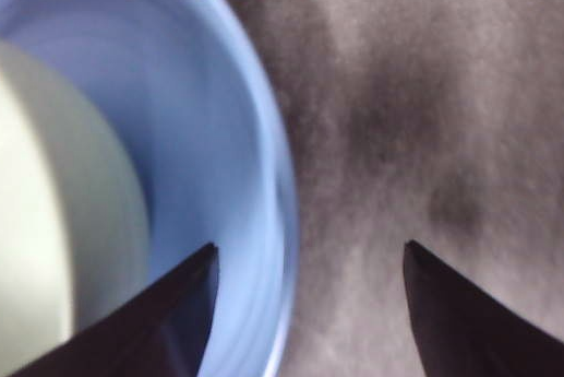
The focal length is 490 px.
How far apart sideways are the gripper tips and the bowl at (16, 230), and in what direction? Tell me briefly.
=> It's 3.3 inches to the left.
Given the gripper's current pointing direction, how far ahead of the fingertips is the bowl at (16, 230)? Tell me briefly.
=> About 0.7 inches along the axis.
